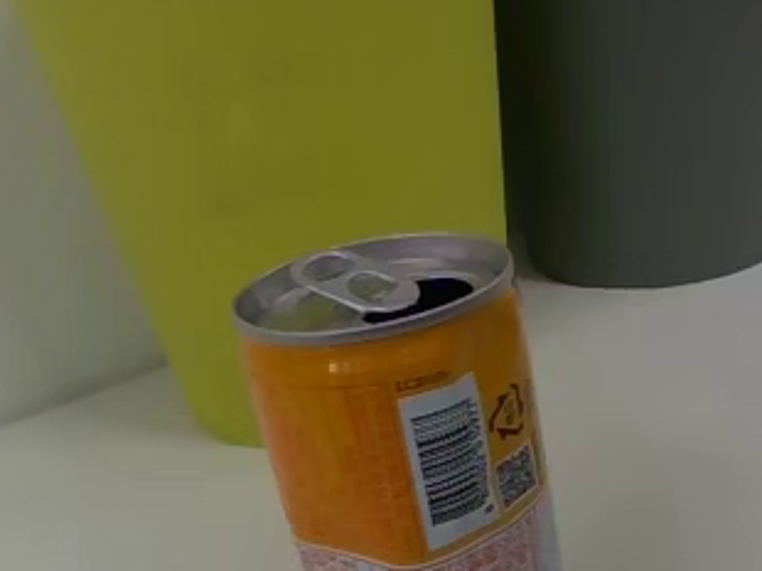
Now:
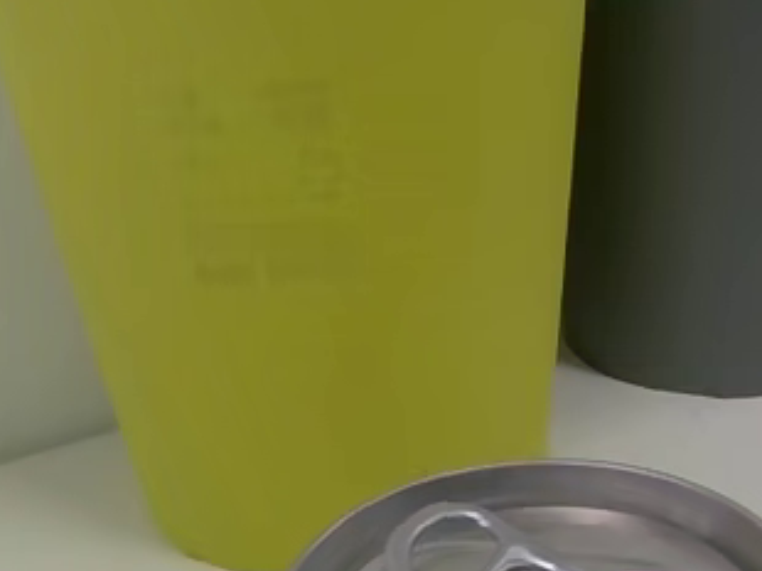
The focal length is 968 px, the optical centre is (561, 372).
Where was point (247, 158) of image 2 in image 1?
[235, 116]
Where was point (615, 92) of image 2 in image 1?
[535, 40]
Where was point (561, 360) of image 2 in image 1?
[525, 276]
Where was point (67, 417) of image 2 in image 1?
[119, 359]
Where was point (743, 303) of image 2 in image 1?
[664, 207]
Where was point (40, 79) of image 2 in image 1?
[76, 74]
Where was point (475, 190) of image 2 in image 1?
[413, 124]
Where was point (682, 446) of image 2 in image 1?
[621, 328]
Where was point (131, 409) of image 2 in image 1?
[171, 328]
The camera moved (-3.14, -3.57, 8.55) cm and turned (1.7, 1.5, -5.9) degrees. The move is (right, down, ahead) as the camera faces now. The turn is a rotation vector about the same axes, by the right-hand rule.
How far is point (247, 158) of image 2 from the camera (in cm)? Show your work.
In image 1: (235, 116)
Lens distortion: small
With the camera's turn undone = (235, 116) rotated by (-1.7, -1.5, 5.9) degrees = (236, 111)
Shift in y = 111 - 158 = -47 px
Pixels from centre = 111 - 372 = -261 px
Depth = (focal length * move down - pixels from centre * move ahead) / shift = (968 * (-3.57) - (-261) * 8.55) / (-47) = (-3455.76 - (-2231.55)) / (-47) = -1224.21 / (-47) = 26.0 cm
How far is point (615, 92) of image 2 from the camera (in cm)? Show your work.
In image 1: (535, 40)
Lens distortion: small
With the camera's turn undone = (535, 40) rotated by (-1.7, -1.5, 5.9) degrees = (543, 69)
Shift in x = 543 - 615 = -72 px
Pixels from centre = 543 - 561 = -18 px
Depth = (focal length * move right - pixels from centre * move ahead) / shift = (968 * (-3.14) - (-18) * 8.55) / (-72) = (-3039.52 - (-153.9)) / (-72) = -2885.62 / (-72) = 40.1 cm
